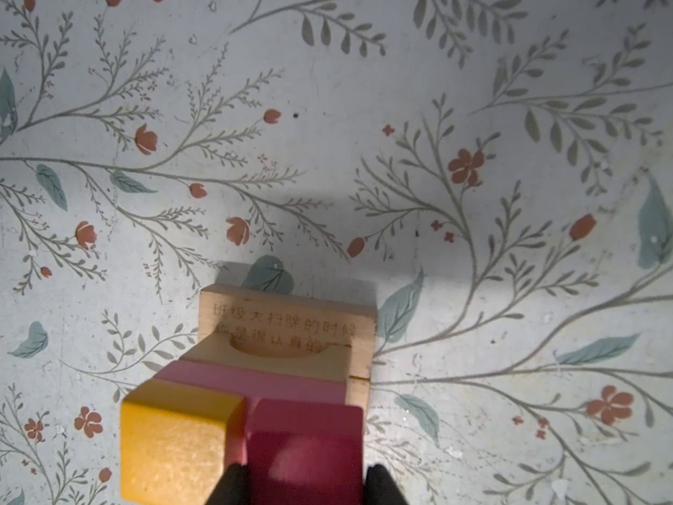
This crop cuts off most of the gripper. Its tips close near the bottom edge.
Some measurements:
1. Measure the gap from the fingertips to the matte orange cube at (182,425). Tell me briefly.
The gap is 1.4 in.
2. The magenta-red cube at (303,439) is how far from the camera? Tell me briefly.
About 3.4 in.
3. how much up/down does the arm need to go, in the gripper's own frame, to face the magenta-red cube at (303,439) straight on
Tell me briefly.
Approximately 0.7 in up.
